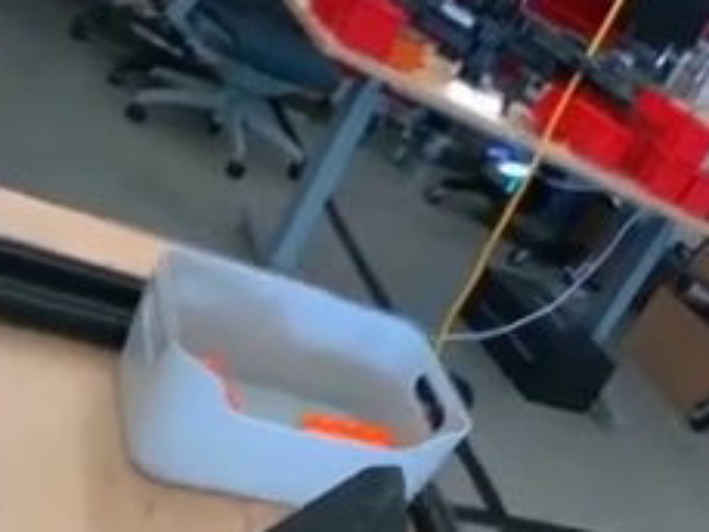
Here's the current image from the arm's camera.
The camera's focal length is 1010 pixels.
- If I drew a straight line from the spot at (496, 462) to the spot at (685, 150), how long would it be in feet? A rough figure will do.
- 3 ft.
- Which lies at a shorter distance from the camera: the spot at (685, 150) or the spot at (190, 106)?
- The spot at (685, 150).
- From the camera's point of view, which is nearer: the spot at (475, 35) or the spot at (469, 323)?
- The spot at (475, 35).
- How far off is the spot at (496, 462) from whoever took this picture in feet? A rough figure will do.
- 9 ft.
